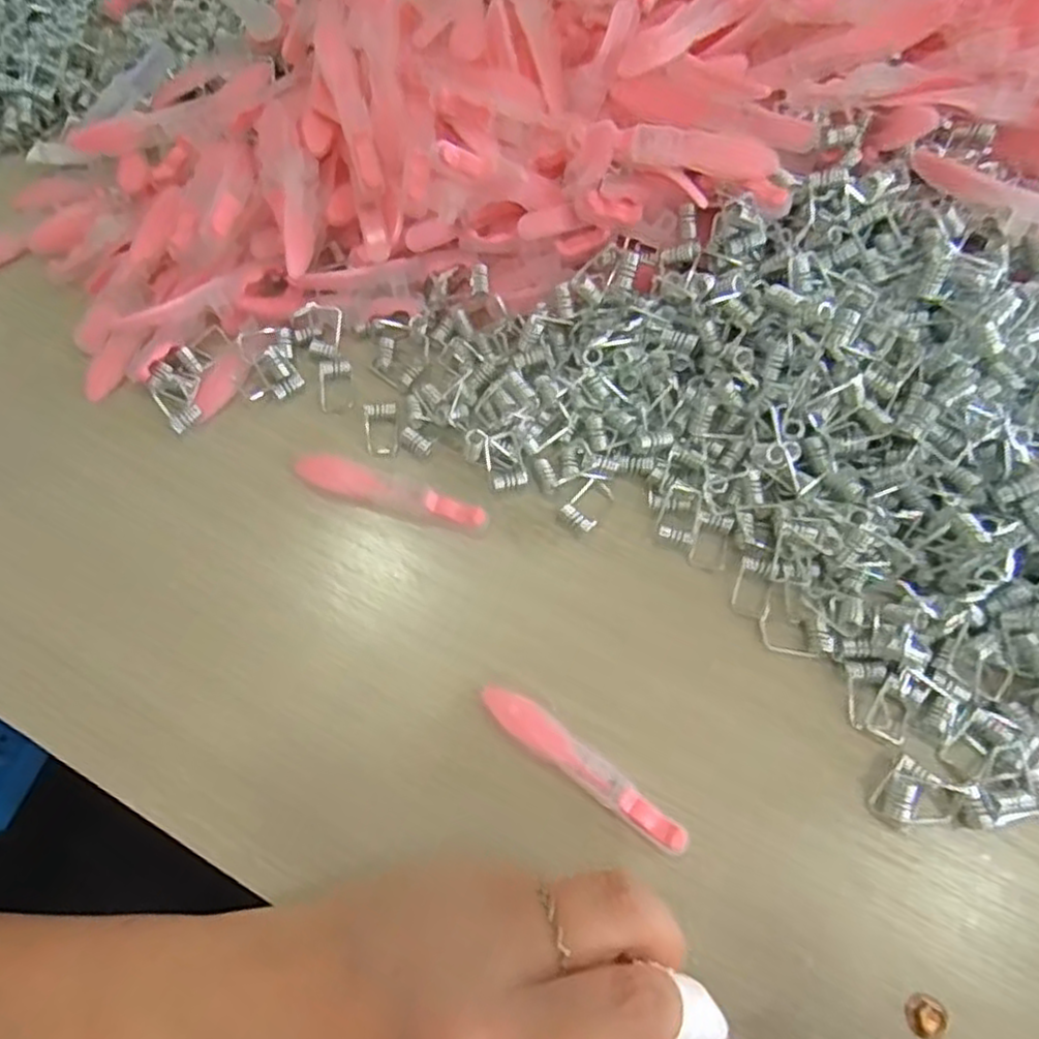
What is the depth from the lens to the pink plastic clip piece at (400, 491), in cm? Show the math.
Edge pixels: (295, 463), (484, 525)
Real span across the view ≈ 7.8 cm
Apparent span = sqrt((484 - 295)^2 + (525 - 463)^2) = 199 px
Focal length ≈ 740 px
Distance from the camera = focal length * real span / apparent span = 740 * 7.8 / 199 = 29.0 cm
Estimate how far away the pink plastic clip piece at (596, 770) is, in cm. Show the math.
Edge pixels: (484, 687), (684, 850)
Real span across the view ≈ 8.8 cm
Apparent span = sqrt((684 - 484)^2 + (850 - 687)^2) = 258 px
Distance from the camera = focal length * real span / apparent span = 740 * 8.8 / 258 = 25.2 cm
